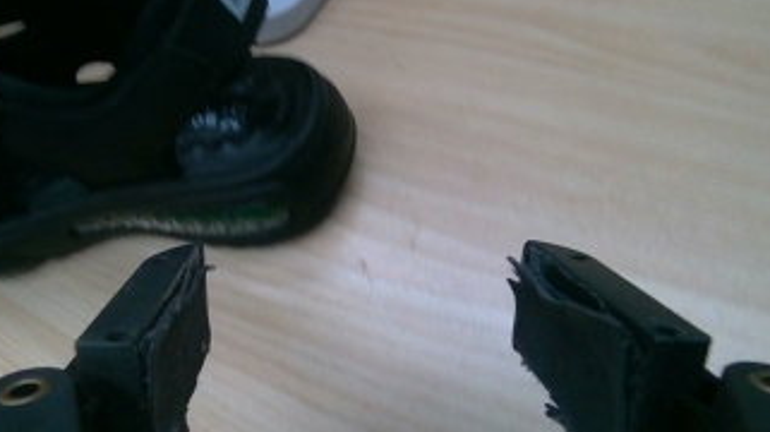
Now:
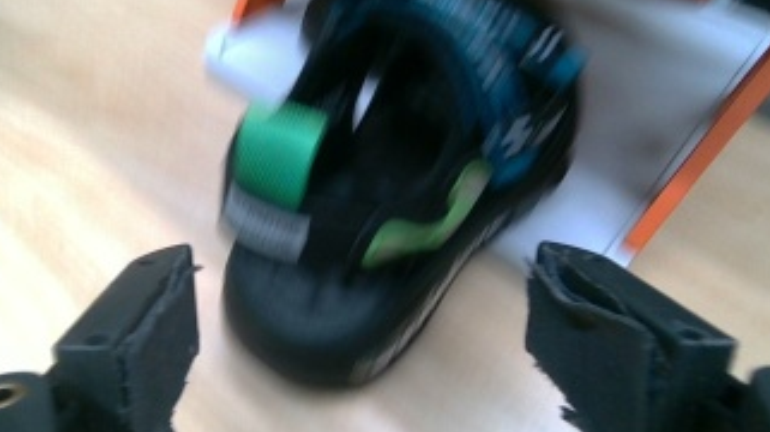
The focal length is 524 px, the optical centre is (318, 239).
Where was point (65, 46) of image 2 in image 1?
out of view
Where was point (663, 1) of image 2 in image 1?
out of view
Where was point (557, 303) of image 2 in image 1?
on the gripper
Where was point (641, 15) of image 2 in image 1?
out of view
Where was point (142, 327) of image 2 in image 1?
on the gripper
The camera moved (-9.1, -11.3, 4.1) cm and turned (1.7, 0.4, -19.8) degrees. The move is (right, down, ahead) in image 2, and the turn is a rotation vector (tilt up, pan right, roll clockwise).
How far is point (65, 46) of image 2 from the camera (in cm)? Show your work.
Same point in image 1: out of view, so can't triangulate
Depth ≈ 30.7 cm
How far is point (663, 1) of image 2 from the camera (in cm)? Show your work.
Same point in image 1: out of view, so can't triangulate
Depth ≈ 32.9 cm
